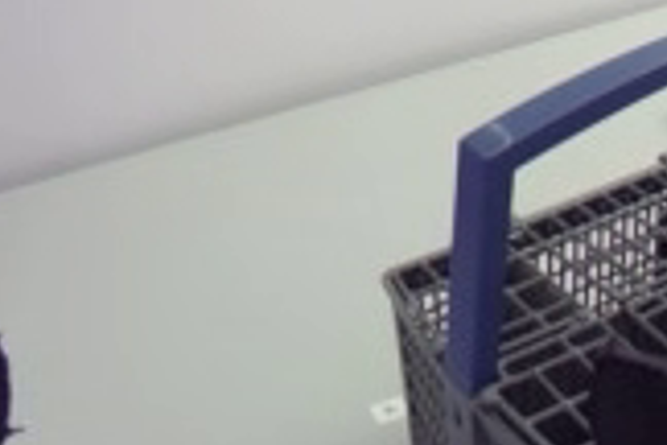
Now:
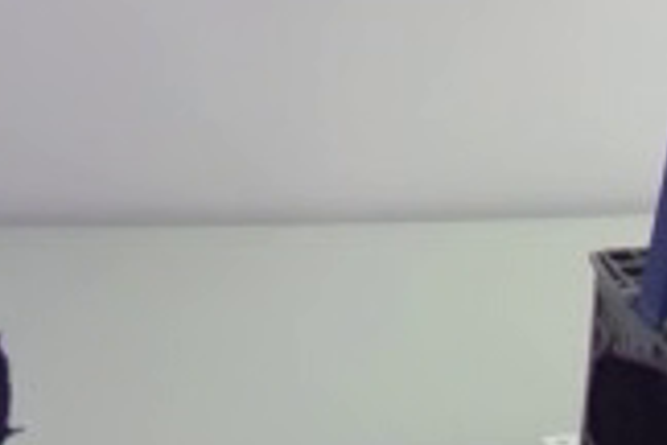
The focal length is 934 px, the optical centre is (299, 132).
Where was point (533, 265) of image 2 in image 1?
[312, 166]
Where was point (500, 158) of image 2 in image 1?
[253, 56]
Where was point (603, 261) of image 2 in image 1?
[396, 286]
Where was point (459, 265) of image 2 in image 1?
[238, 193]
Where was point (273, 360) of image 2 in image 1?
[85, 372]
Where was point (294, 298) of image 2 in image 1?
[85, 281]
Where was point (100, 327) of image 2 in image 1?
out of view
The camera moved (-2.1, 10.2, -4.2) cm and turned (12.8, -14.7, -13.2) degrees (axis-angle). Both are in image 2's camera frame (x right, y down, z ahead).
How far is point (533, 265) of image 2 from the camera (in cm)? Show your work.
Same point in image 1: (312, 166)
Lens distortion: too large to triangulate
Depth ≈ 68.8 cm
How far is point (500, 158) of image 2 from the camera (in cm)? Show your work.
Same point in image 1: (253, 56)
Lens distortion: small
With the camera's turn undone = (253, 56) rotated by (-12.8, 14.7, 13.2) degrees = (489, 285)
Disparity in y = 285 - 158 = 127 px
Pixels from centre = 285 - 132 = 153 px
Depth = (focal length · move down - pixels from centre · move ahead) / disparity = (934 · 10.2 - 153 · (-4.2)) / 127 = (9526.8 - (-642.6)) / 127 = 10169.4 / 127 = 80.1 cm
